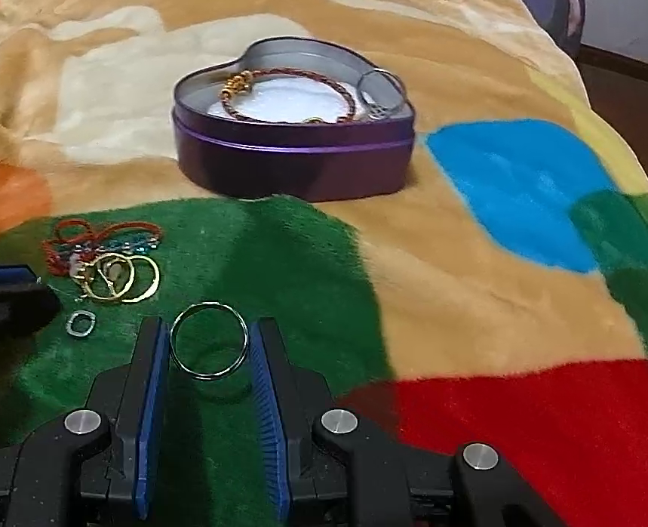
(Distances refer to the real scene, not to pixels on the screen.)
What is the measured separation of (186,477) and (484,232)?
0.446ft

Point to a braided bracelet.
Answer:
(293, 90)

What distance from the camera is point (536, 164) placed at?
21.1cm

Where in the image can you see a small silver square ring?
[83, 324]

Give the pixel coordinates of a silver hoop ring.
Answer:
(210, 340)

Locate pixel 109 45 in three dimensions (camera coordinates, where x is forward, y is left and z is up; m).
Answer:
(0.262, 0.138, 0.146)

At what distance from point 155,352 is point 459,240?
11.9 centimetres

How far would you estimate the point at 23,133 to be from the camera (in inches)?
8.27

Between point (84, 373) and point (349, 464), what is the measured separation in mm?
96

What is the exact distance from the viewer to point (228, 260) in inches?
6.34

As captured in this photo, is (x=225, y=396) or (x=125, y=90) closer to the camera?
(x=225, y=396)

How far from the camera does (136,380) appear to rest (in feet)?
0.286

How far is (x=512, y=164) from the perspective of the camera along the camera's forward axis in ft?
0.684

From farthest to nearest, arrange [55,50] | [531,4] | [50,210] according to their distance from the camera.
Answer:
[531,4], [55,50], [50,210]

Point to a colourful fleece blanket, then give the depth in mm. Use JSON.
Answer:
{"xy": [519, 188], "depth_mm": 198}

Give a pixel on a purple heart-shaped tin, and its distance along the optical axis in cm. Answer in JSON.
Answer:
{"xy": [293, 158], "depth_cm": 16.9}

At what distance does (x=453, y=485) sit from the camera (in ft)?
0.238

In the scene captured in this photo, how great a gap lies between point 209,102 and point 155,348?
12.3 cm

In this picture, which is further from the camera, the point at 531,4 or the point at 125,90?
the point at 531,4

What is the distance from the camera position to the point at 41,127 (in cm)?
21.3

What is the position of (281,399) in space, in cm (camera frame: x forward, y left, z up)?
(8.9, 0.8, -2.7)

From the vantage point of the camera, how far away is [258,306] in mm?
149
